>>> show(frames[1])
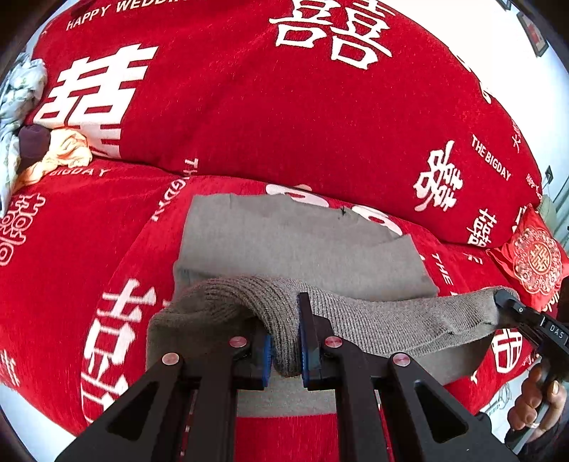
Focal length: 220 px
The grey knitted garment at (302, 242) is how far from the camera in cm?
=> 33.7
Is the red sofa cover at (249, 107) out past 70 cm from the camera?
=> No
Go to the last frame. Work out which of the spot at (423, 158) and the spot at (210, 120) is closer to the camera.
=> spot at (210, 120)
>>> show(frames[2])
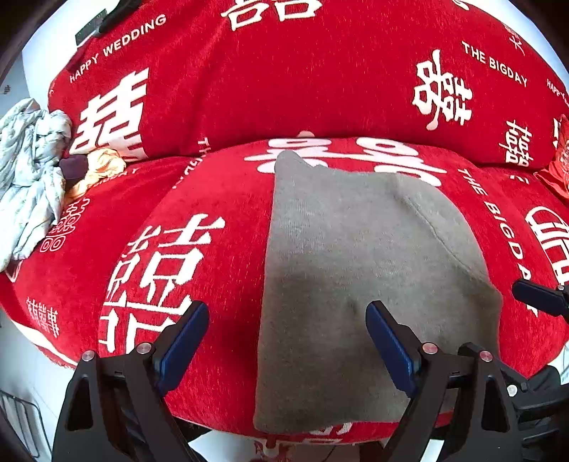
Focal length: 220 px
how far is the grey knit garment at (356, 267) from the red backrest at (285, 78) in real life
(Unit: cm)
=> 41.3
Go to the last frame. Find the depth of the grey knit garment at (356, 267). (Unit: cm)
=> 15.6
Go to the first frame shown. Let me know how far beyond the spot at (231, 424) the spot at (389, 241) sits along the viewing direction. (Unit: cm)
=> 35.9
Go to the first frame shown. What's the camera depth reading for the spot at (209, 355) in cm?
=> 6.9
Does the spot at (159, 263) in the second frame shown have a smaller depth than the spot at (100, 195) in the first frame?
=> Yes
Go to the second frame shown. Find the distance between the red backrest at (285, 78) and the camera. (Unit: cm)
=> 36.0
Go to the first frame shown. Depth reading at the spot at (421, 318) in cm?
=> 15.6
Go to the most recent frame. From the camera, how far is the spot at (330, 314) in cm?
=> 13.4
